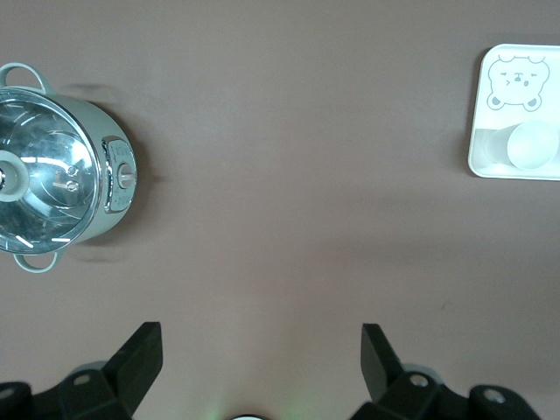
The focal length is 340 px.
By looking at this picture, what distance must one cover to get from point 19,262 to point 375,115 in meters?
0.632

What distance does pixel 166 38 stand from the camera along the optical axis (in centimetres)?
57.7

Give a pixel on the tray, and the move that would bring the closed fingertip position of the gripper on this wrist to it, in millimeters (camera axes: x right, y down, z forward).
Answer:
(485, 141), offset (367, -190, 429)

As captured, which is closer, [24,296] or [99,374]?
[99,374]

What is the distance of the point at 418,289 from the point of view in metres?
0.648

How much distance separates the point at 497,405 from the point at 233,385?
69.1cm

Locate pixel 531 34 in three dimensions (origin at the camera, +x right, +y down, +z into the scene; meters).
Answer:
(0.417, -0.301, 0.565)

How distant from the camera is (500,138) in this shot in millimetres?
551

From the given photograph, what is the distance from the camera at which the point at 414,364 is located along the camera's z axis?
2.203 feet

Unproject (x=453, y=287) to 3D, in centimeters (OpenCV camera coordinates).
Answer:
(32.7, 14.1, 64.6)

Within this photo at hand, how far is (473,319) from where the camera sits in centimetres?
65.7

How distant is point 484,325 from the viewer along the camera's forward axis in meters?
0.658

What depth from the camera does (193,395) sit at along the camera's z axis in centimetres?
69.9

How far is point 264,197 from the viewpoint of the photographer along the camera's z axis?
2.043ft

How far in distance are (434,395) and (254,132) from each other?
550mm

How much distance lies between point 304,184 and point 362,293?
0.240 meters

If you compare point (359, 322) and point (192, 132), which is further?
point (359, 322)
